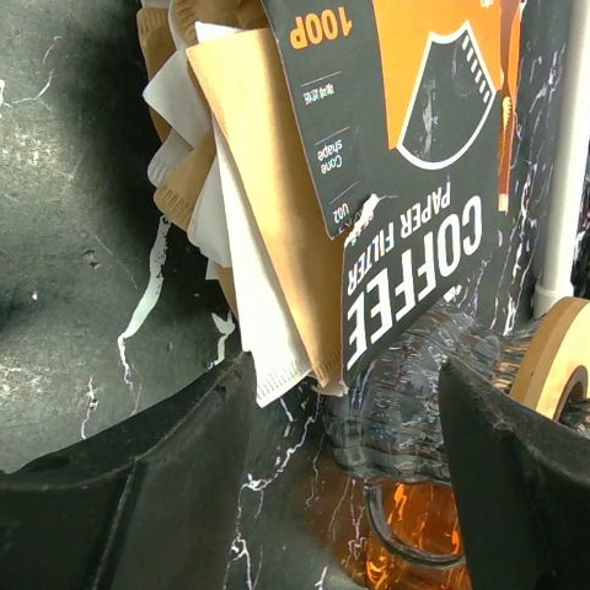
forward gap from the gripper tips along the approach axis to the wooden disc located at (559, 369): 0.032m
the wooden disc located at (559, 369) lateral offset from jaws: right by 0.085m
